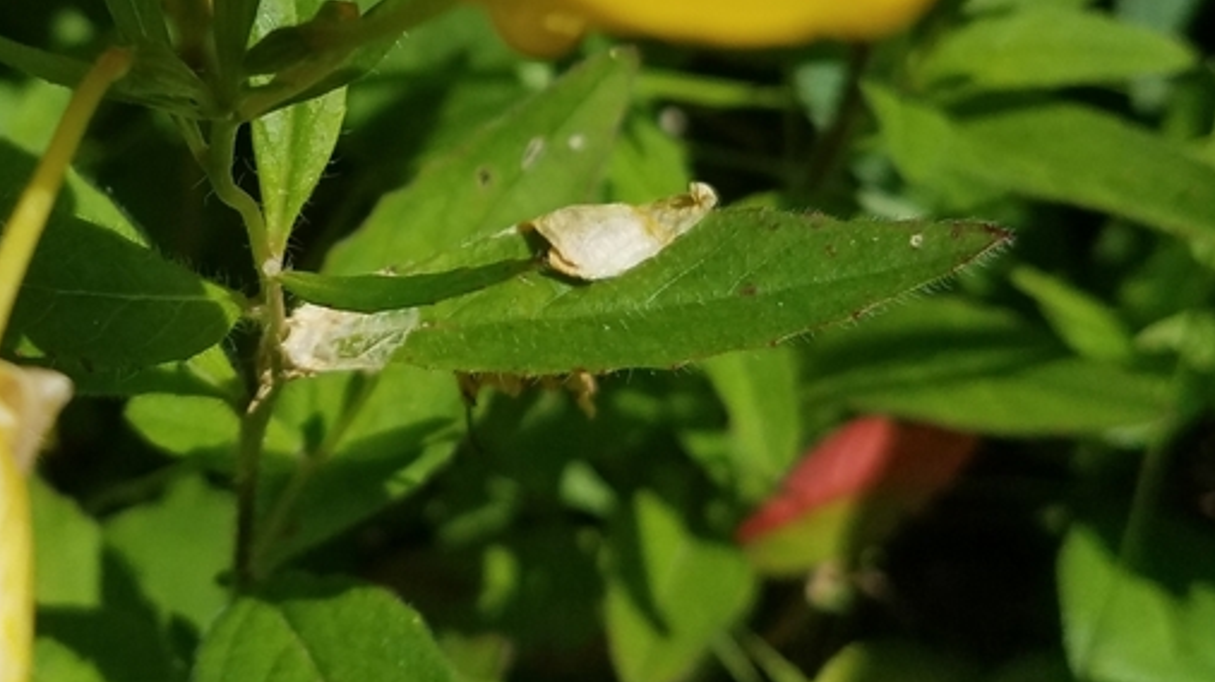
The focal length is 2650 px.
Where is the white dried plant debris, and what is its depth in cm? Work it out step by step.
Pixel: (615, 234)
Opposite edges: (548, 250), (711, 207)
Size in pixels = √((711 − 548)² + (250 − 207)²) = 169 px
True size ≈ 1.1 cm
Depth = focal length × true size ÷ size in pixels = 2650 × 1.1 ÷ 169 = 17.2 cm
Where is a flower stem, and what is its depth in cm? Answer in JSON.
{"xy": [30, 224], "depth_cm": 14.4}
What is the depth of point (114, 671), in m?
0.210
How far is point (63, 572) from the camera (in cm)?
22.5
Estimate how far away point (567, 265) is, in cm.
16.8
